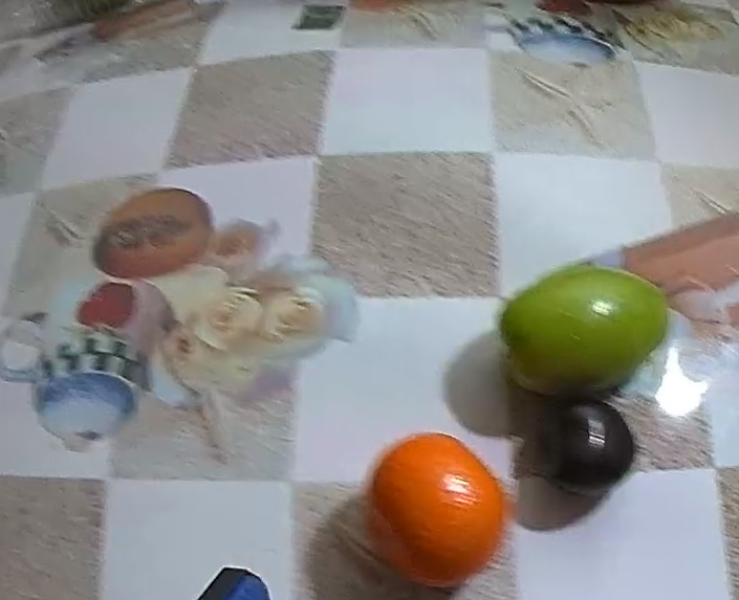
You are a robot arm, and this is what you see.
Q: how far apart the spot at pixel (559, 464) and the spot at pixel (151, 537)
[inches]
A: roughly 5.1 in
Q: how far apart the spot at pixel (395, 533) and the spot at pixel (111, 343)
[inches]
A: roughly 5.1 in
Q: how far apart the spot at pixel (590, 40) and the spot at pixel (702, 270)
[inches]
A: roughly 5.1 in
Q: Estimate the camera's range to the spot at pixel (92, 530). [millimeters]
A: roughly 192 mm
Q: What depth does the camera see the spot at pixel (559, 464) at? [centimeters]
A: roughly 16.8 cm
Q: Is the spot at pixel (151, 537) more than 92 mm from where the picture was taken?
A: yes
